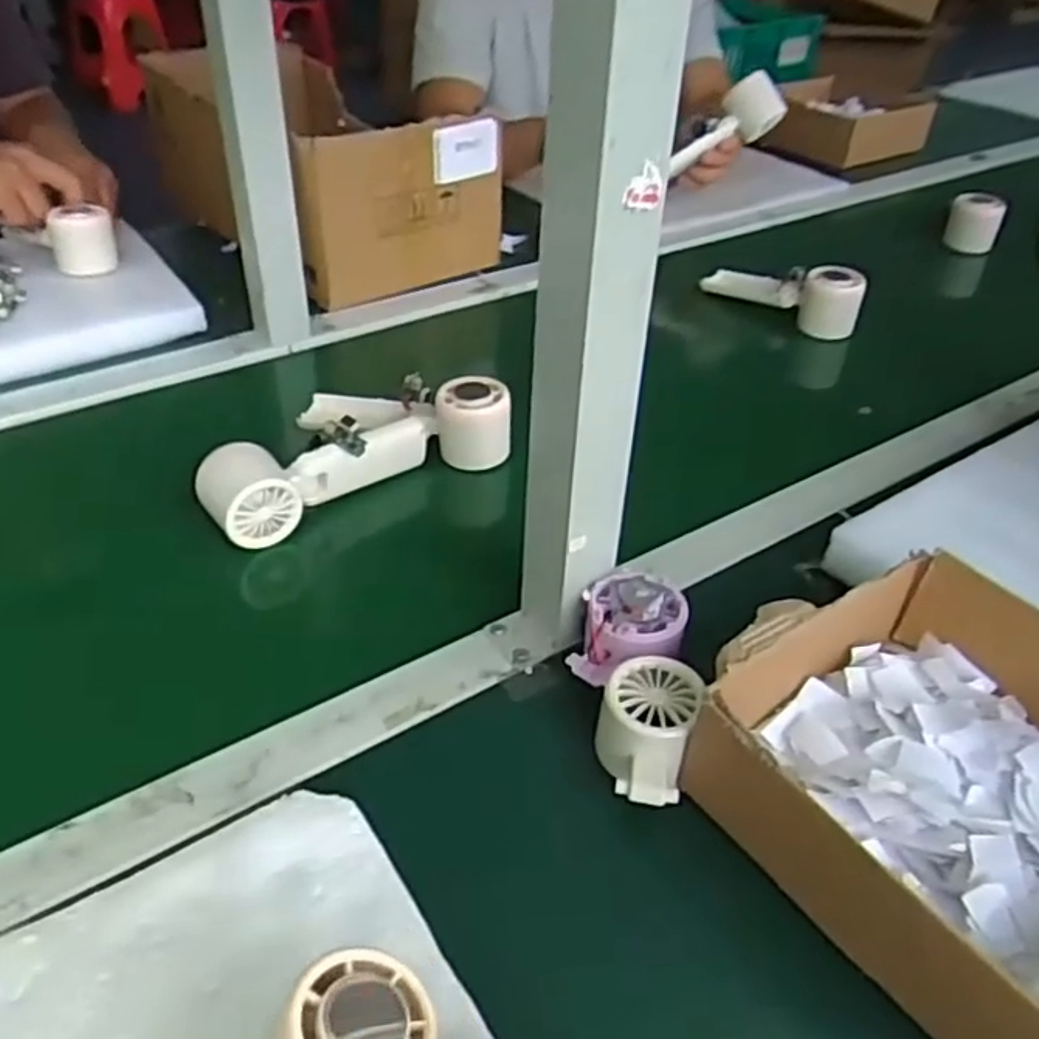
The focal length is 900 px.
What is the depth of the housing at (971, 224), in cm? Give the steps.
Opposite edges: (983, 192), (965, 255)
Real size ≈ 7.6 cm
Size in pixels = √((983 − 965)² + (255 − 192)²) = 66 px
Distance from the camera = focal length × real size ÷ size in pixels = 900 × 7.6 ÷ 66 = 103.6 cm
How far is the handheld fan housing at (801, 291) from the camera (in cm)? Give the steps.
Opposite edges: (701, 290), (867, 290)
Real size ≈ 16.6 cm
Size in pixels = 867 − 701 = 166 px
Distance from the camera = focal length × real size ÷ size in pixels = 900 × 16.6 ÷ 166 = 90.0 cm
